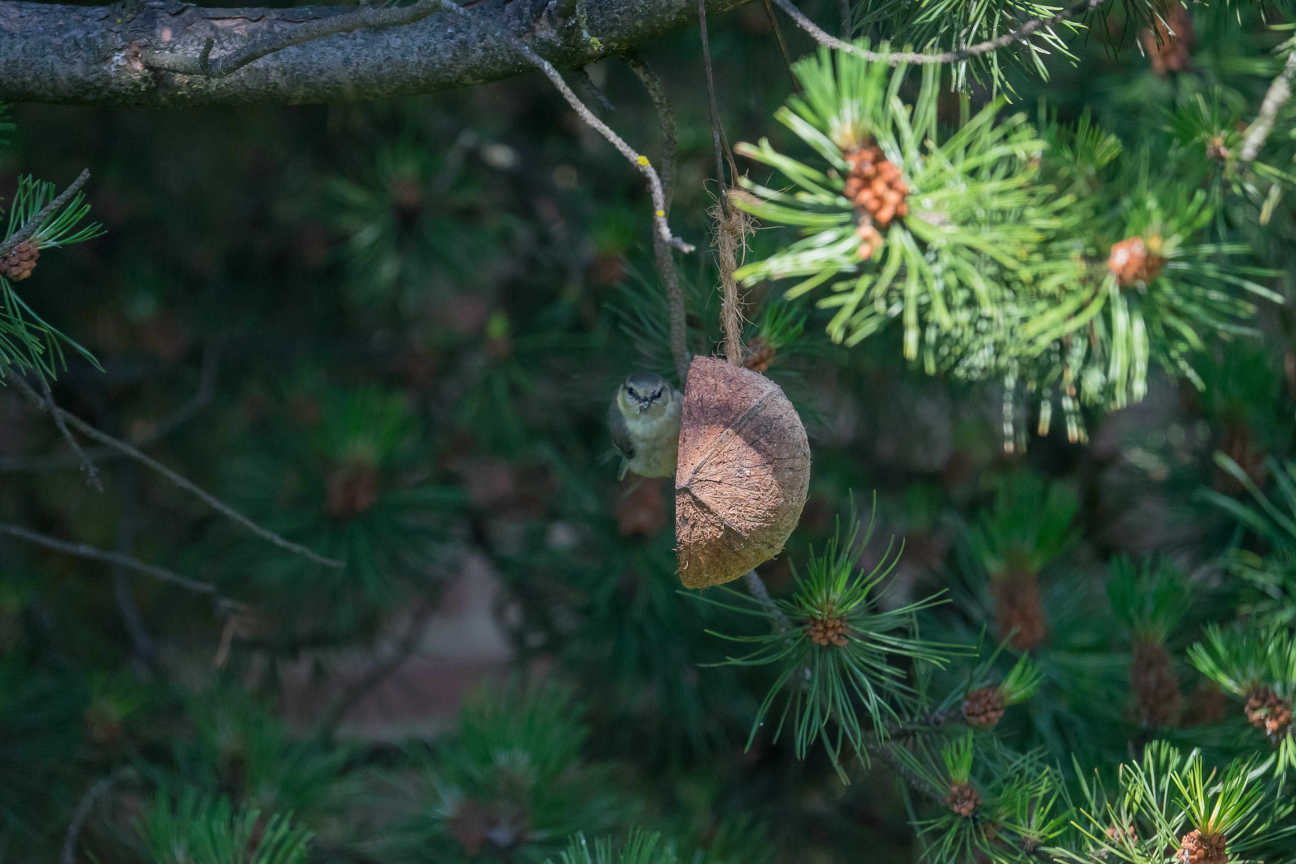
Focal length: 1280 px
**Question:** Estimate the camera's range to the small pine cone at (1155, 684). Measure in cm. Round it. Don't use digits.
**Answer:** eighty-two centimetres

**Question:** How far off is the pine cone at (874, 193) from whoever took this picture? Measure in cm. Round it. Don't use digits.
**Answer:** fifty-seven centimetres

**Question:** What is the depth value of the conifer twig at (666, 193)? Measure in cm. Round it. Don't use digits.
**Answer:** seventy centimetres

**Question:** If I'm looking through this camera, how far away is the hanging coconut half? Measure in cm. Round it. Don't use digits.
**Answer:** sixty-three centimetres

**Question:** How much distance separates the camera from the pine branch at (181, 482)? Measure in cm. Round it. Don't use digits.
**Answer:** seventy-nine centimetres

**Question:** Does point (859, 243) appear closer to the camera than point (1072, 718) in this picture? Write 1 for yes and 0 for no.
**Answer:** 1

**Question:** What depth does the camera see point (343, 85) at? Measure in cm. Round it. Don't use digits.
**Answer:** seventy-two centimetres

